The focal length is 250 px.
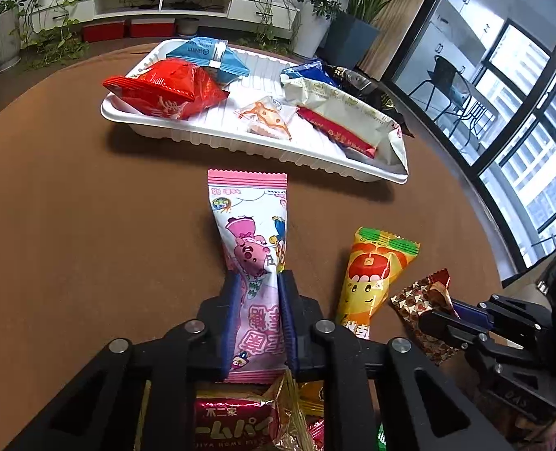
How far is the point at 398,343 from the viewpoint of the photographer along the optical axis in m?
0.071

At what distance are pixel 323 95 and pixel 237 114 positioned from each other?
0.095 m

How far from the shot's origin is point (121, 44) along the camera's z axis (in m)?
1.115

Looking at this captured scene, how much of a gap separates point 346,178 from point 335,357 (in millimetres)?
190

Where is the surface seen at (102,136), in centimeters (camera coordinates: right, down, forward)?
(-14.4, -7.4, 15.9)

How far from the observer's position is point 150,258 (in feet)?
0.414

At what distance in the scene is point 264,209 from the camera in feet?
0.442

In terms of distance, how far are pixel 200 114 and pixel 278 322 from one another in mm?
191

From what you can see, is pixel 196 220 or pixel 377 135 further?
pixel 377 135

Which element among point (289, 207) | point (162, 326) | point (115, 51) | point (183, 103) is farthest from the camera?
point (115, 51)

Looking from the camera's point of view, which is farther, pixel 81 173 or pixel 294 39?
pixel 294 39

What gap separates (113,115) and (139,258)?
0.103 meters

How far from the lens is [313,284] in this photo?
0.504ft

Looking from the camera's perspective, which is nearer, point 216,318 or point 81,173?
point 216,318

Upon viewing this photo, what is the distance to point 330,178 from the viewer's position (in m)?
0.220

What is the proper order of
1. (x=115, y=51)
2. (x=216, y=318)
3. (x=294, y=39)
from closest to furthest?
(x=216, y=318), (x=115, y=51), (x=294, y=39)

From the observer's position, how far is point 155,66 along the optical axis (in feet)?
0.449

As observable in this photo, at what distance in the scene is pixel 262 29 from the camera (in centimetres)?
151.0

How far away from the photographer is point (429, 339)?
0.143 m

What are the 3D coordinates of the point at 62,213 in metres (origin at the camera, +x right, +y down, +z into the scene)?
(-0.139, -0.007, 0.117)

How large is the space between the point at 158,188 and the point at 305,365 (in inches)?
5.56

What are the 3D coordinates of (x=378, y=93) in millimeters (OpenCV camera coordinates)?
(118, -150, 241)

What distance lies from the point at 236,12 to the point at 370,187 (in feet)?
6.233
